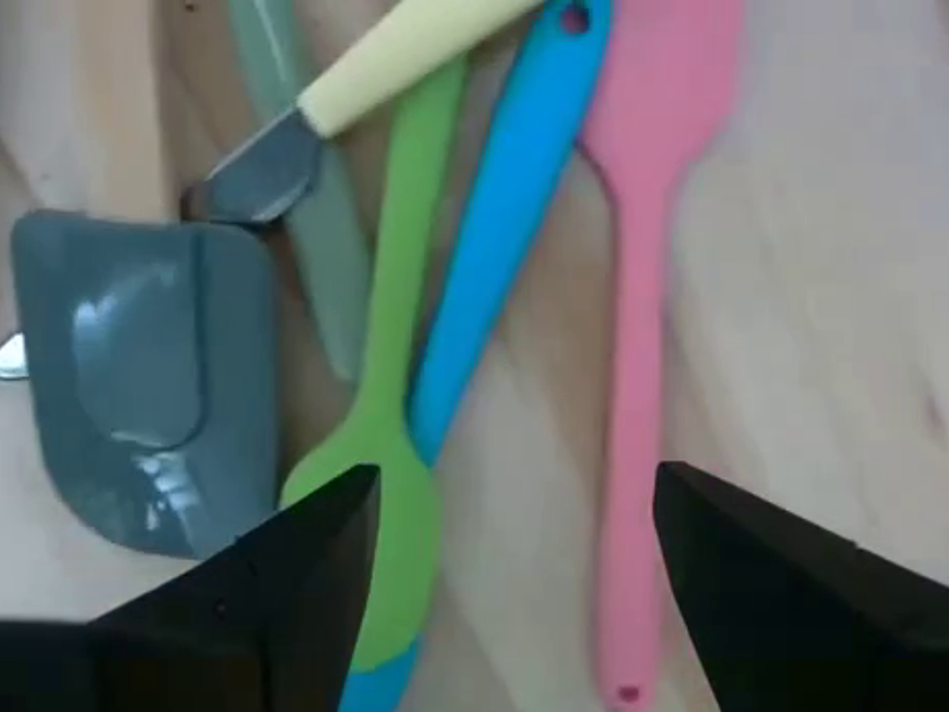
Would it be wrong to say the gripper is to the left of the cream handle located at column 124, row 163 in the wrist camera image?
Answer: yes
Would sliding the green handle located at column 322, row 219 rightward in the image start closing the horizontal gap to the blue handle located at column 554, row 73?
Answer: yes
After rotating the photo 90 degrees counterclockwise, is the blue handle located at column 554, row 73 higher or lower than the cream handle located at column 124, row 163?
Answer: higher
